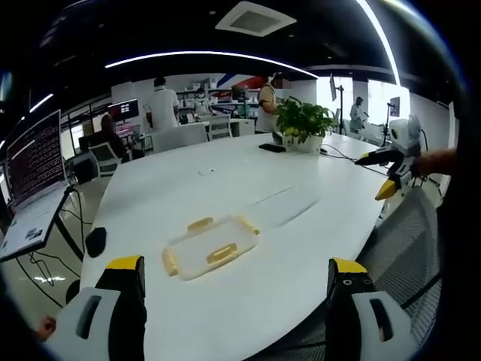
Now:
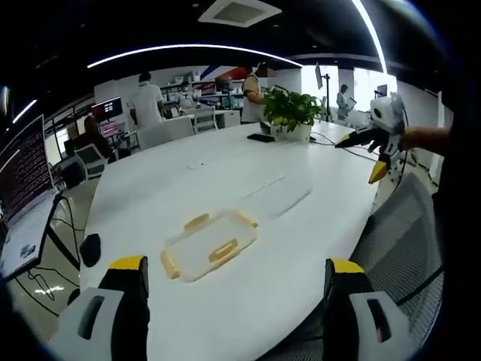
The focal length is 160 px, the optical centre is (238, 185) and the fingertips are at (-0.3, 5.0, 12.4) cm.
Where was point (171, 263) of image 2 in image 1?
[172, 261]
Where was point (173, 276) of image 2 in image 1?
[171, 273]
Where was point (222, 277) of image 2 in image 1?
[221, 279]
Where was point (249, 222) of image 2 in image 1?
[251, 229]
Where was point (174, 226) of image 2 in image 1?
[178, 227]
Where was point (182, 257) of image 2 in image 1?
[182, 257]
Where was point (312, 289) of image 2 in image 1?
[312, 295]
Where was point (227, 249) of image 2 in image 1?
[225, 252]
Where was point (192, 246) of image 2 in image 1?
[193, 247]
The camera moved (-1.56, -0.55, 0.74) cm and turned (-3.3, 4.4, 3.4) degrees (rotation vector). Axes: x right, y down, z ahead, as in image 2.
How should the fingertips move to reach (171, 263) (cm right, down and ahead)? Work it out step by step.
In image 1: (172, 261)
Lens distortion: too large to triangulate
Depth by eye ~ 24.4 cm
Right of the camera ~ -11.9 cm
Down from the camera ~ 14.0 cm
Offset = (right, down, depth) - fingertips = (-11.9, 14.0, 24.4) - (-0.3, 5.0, 12.4) = (-11.6, 9.0, 12.0) cm
Between the fingers? no
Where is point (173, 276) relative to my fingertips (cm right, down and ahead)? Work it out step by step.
In image 1: (171, 273)
Lens distortion: too large to triangulate
Depth by eye ~ 22.5 cm
Right of the camera ~ -11.1 cm
Down from the camera ~ 15.5 cm
Offset = (right, down, depth) - fingertips = (-11.1, 15.5, 22.5) - (-0.3, 5.0, 12.4) = (-10.8, 10.5, 10.1) cm
Between the fingers? no
